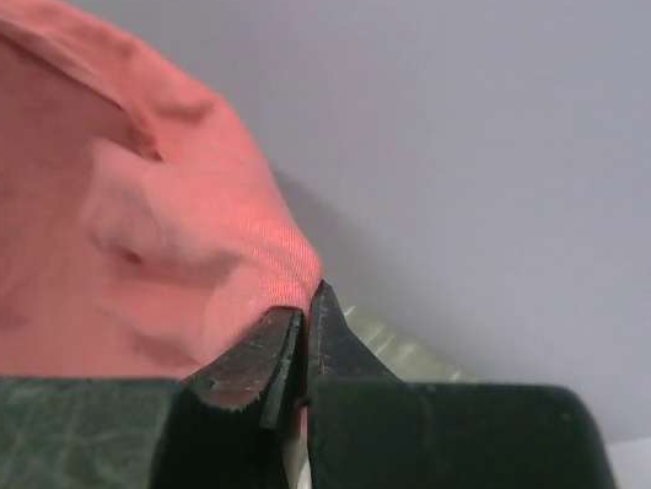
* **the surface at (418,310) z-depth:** 0.581 m.
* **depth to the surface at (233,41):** 0.407 m.
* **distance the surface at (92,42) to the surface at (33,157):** 0.064 m.
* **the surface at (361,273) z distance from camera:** 0.577 m.
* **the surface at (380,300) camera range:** 0.606 m.
